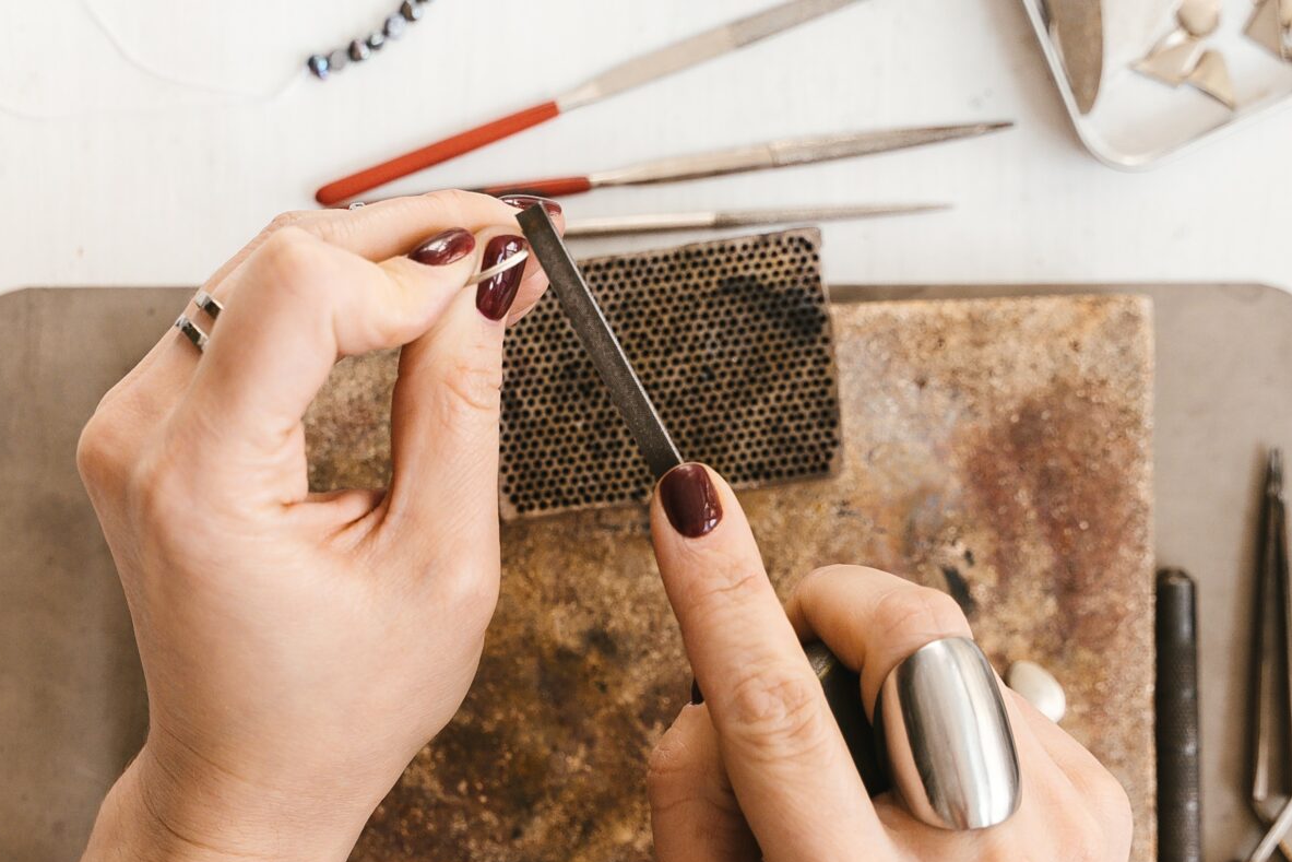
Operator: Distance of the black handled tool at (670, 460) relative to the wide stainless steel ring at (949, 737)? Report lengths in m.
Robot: about 0.072 metres
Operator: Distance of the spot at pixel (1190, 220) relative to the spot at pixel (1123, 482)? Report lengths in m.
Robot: about 0.077 metres
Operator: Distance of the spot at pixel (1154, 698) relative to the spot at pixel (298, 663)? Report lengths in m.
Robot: about 0.207 metres
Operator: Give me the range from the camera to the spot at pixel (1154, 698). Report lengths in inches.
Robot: about 14.9 inches
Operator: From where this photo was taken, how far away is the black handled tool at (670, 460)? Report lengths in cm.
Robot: about 30.0 centimetres
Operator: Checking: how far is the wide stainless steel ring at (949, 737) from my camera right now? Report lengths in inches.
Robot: about 10.6 inches
